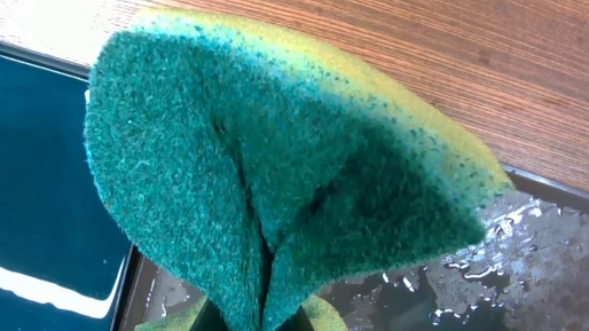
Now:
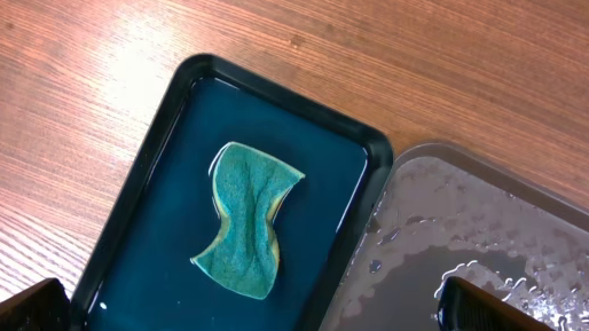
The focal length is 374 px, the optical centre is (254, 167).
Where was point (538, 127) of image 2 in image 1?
[380, 41]
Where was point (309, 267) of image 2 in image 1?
[112, 258]
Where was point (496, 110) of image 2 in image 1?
[325, 25]
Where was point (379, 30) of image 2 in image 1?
out of view
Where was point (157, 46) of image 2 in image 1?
out of view
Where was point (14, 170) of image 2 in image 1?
out of view
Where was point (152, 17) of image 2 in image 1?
out of view
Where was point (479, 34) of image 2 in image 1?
out of view
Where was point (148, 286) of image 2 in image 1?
out of view
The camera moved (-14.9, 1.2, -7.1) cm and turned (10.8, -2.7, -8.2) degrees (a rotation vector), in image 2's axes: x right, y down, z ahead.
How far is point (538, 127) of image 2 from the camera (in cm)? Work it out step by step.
In image 1: (380, 41)
Lens distortion: small
Corrected for the turn = (380, 41) rotated by (-10.8, 2.7, 8.2) degrees = (406, 134)
Parallax in x = 406 - 538 = -132 px
Pixels from centre = 406 - 254 = 152 px
Depth = (focal length × move right - pixels from centre × move ahead) / parallax = (374 × (-14.9) - 152 × (-7.1)) / (-132) = (-5572.6 - (-1079.2)) / (-132) = -4493.4 / (-132) = 34.0 cm
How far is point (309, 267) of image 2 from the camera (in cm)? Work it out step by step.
In image 1: (112, 258)
Lens distortion: small
Corrected for the turn = (112, 258) rotated by (-10.8, 2.7, 8.2) degrees = (107, 313)
Parallax in x = 107 - 309 = -202 px
Pixels from centre = 107 - 254 = -147 px
Depth = (focal length × move right - pixels from centre × move ahead) / parallax = (374 × (-14.9) - (-147) × (-7.1)) / (-202) = (-5572.6 - 1043.7) / (-202) = -6616.3 / (-202) = 32.8 cm
